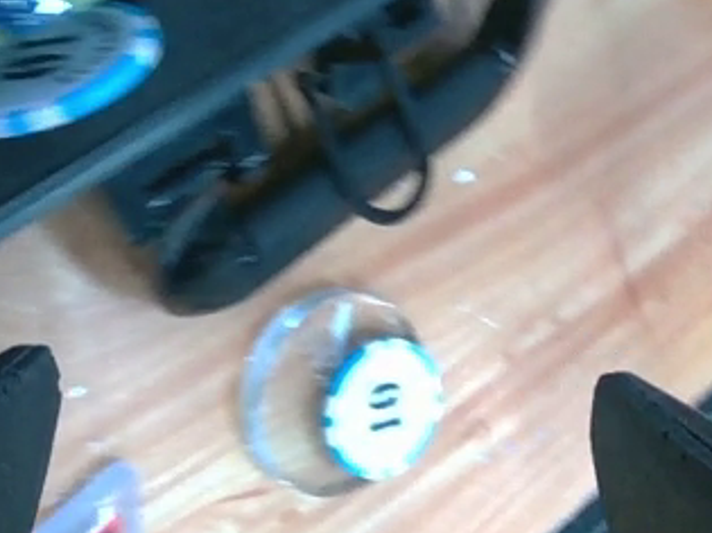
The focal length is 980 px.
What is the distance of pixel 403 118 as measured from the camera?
0.808 feet

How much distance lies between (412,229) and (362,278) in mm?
22

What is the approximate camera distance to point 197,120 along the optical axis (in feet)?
0.586

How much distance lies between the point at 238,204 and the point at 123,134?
0.063 meters

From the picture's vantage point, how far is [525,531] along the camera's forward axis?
34.0cm

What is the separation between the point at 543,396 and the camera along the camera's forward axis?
335 mm

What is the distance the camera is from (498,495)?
328 millimetres

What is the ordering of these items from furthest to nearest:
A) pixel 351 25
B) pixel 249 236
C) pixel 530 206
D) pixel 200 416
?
1. pixel 530 206
2. pixel 200 416
3. pixel 249 236
4. pixel 351 25

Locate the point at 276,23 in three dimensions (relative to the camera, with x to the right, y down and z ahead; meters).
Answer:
(-0.015, -0.047, 0.188)

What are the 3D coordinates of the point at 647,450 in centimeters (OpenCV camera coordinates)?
(3.5, 2.2, 12.0)

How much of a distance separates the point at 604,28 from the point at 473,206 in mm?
82

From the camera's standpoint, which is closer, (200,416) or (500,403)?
(200,416)

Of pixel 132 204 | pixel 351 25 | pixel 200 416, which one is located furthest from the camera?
pixel 200 416

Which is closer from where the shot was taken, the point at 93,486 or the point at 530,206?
the point at 93,486

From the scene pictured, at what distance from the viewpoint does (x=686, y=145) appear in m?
0.367

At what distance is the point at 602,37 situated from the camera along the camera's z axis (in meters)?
0.330

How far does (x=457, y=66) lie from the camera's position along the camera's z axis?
10.27 inches

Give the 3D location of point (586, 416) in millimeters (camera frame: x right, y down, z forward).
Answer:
(82, 54, 352)

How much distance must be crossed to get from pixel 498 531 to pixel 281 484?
3.84 inches

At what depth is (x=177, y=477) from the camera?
249 mm

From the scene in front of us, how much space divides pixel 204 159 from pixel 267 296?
7.6 centimetres

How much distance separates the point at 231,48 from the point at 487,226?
144 mm
